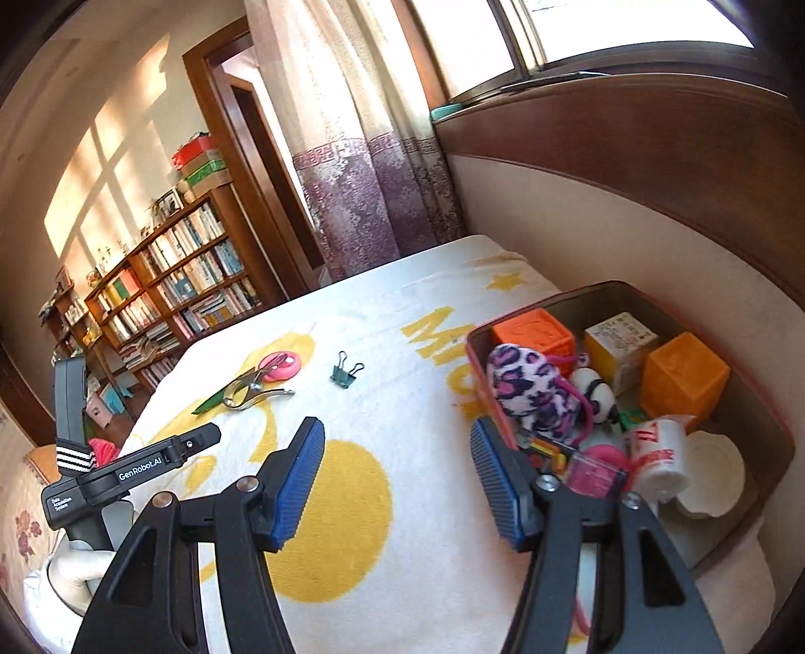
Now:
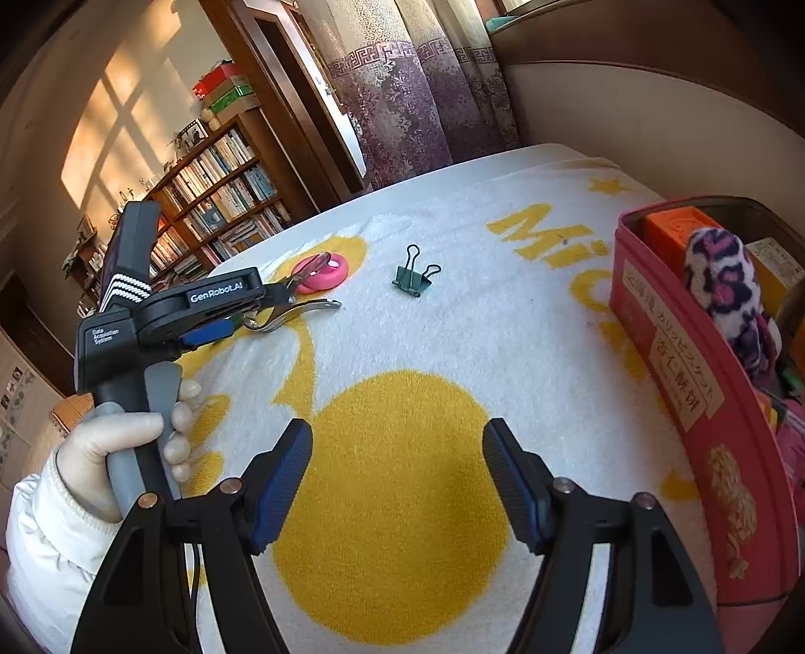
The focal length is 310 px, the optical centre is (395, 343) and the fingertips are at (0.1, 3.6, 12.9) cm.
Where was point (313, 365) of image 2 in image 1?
[275, 435]
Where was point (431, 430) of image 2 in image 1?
[347, 476]
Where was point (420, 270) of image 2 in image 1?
[348, 368]
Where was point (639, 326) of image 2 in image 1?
[482, 404]
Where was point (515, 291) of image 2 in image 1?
[410, 383]
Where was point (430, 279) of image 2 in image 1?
[355, 375]
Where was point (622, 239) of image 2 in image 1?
[468, 349]
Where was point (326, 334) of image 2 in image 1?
[285, 413]
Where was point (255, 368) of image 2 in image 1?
[234, 436]
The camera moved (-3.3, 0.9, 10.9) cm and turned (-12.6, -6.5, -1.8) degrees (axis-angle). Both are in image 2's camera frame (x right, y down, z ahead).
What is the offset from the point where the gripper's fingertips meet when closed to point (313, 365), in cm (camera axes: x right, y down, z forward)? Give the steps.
Match in image 1: (275, 435)
Lens distortion: small
Without the rotation = (275, 435) rotated by (12.6, 6.5, 1.8) degrees = (316, 359)
Shift in y = 359 - 365 = -6 px, too small to triangulate
Estimated depth ≈ 23.2 cm
Right of the camera ≈ -6.3 cm
Down from the camera ≈ 1.7 cm
Offset = (right, down, depth) - fingertips = (-6.3, 1.7, 23.2) - (0.1, 3.6, 12.9) = (-6.4, -1.9, 10.3) cm
Would closing now pinch that exact spot? no
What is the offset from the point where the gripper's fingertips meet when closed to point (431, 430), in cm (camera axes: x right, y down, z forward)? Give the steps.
Match in image 1: (347, 476)
Lens distortion: too large to triangulate
Estimated depth ≈ 15.7 cm
Right of the camera ≈ 1.9 cm
Down from the camera ≈ 4.6 cm
Offset = (right, down, depth) - fingertips = (1.9, 4.6, 15.7) - (0.1, 3.6, 12.9) = (1.8, 1.0, 2.8) cm
Would closing now pinch that exact spot? no
